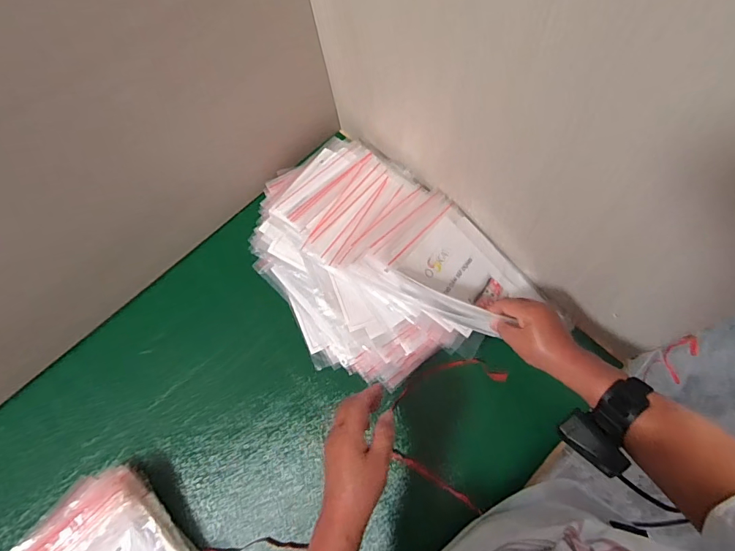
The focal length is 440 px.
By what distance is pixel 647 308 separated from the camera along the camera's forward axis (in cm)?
48.3

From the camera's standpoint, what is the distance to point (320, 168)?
0.696m

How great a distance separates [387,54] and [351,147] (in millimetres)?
210

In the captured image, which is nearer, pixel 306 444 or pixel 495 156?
pixel 495 156

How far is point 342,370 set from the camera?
2.064 feet

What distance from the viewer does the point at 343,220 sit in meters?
0.648

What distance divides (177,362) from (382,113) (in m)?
0.470

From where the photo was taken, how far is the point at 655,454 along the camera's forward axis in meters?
0.390

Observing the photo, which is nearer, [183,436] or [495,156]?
[495,156]

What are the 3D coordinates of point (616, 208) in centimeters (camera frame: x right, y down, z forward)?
(24.0, -6.5, 40.3)

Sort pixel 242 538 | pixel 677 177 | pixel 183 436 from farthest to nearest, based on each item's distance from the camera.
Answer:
pixel 183 436 > pixel 242 538 > pixel 677 177

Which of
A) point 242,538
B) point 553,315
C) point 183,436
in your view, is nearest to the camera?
point 553,315

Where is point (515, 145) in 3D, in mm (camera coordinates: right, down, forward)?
(157, -138, 453)

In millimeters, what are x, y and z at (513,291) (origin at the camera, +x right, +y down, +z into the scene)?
(213, 23, 623)

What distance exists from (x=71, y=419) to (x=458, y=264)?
58.6 cm

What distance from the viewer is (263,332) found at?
67.2 cm

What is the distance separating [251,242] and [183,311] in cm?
14.5

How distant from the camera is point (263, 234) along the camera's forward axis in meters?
0.694

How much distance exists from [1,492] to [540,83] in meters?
0.823

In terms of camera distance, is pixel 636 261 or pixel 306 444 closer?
pixel 636 261

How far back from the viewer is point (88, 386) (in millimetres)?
672

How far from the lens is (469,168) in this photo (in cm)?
55.3

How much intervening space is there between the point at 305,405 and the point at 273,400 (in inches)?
1.89
